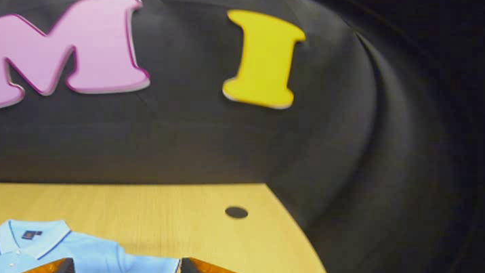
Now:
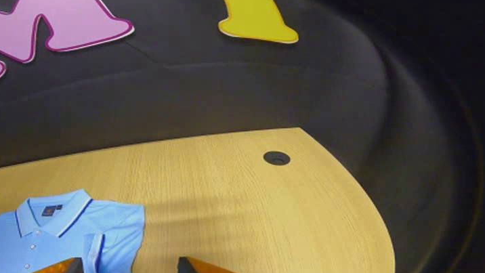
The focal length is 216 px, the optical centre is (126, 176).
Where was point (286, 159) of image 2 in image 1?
[245, 214]
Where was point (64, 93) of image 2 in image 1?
[64, 129]
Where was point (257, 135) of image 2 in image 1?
[225, 189]
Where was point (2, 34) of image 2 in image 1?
[31, 57]
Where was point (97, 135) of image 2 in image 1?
[82, 172]
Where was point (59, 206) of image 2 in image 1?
[39, 232]
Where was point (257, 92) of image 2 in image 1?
[232, 154]
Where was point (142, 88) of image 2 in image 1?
[134, 139]
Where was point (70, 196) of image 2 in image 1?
[50, 224]
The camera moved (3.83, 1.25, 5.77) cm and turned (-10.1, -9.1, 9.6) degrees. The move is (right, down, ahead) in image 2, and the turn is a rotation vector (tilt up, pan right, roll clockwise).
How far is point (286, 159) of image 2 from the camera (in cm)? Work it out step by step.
Match in image 1: (245, 214)
Lens distortion: too large to triangulate
Estimated depth ≈ 37.6 cm
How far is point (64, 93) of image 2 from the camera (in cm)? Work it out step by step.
Match in image 1: (64, 129)
Lens distortion: too large to triangulate
Estimated depth ≈ 42.8 cm
